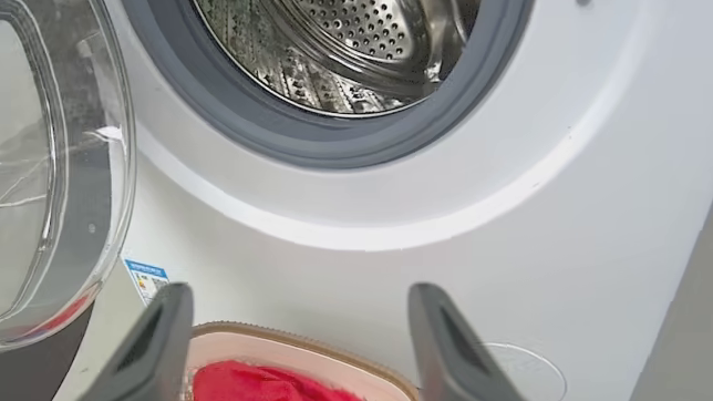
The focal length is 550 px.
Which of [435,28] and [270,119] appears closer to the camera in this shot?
[270,119]

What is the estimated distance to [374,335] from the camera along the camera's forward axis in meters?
0.61

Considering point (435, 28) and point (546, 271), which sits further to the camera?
point (435, 28)

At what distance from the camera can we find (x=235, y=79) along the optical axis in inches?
21.64

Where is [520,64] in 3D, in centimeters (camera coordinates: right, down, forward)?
(11.3, -9.4, 41.2)

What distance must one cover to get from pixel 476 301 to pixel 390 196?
0.13m

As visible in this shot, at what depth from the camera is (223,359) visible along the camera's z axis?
0.59 metres

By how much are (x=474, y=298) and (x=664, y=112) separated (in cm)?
22.3

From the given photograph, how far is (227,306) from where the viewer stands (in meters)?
0.67

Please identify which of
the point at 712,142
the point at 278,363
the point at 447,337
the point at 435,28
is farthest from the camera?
the point at 435,28

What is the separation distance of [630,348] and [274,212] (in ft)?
1.17

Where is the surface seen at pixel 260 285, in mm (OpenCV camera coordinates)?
(-113, 97, 622)

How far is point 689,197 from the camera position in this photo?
1.331 ft

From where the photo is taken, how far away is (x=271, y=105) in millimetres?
551

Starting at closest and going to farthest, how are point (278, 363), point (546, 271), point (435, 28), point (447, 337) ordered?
point (447, 337) → point (546, 271) → point (278, 363) → point (435, 28)

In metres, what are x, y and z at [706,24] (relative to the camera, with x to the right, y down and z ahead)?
(0.198, -0.099, 0.344)

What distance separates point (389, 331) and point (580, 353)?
0.618ft

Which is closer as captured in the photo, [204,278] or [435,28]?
[204,278]

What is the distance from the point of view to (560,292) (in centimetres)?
48.9

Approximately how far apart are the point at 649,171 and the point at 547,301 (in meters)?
0.15

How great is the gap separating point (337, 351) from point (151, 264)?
290 mm

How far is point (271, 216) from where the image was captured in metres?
0.57

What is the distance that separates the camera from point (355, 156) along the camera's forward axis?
0.50 meters
